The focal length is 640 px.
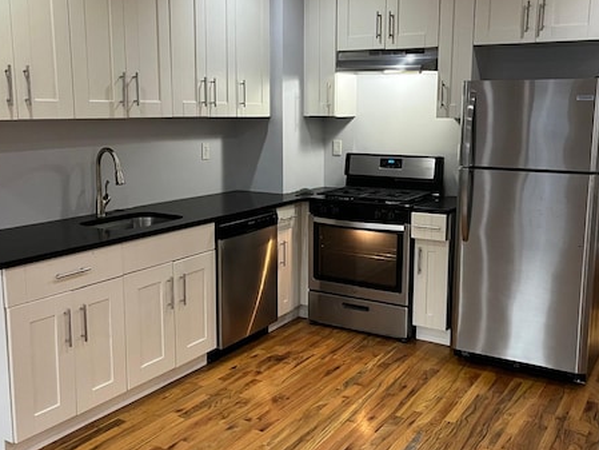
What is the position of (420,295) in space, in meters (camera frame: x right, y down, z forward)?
(0.77, 0.45, 4.02)

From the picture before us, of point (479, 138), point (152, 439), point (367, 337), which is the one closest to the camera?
point (152, 439)

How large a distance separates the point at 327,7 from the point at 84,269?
251cm

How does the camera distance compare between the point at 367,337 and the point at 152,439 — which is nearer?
the point at 152,439

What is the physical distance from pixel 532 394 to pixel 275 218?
71.5 inches

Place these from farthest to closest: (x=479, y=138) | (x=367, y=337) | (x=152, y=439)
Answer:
(x=367, y=337), (x=479, y=138), (x=152, y=439)

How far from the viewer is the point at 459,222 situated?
3.64 meters

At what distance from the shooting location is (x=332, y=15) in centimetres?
431

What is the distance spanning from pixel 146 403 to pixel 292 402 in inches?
29.3

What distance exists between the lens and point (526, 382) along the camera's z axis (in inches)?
139

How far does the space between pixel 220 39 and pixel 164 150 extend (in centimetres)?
77

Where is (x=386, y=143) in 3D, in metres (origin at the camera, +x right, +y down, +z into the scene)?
(0.64, -0.60, 4.62)

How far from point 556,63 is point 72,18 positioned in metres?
2.86

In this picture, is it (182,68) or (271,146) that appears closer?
(182,68)

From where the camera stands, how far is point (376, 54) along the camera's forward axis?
4188 mm

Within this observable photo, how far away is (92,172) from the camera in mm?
3545

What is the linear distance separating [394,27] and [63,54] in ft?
6.91

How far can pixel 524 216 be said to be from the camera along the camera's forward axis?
3415mm

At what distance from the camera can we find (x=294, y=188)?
4538mm

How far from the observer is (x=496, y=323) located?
11.9 ft

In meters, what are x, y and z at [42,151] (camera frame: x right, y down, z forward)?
(-1.31, -0.37, 3.27)

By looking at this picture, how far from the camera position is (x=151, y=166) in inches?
155

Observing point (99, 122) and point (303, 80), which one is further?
point (303, 80)
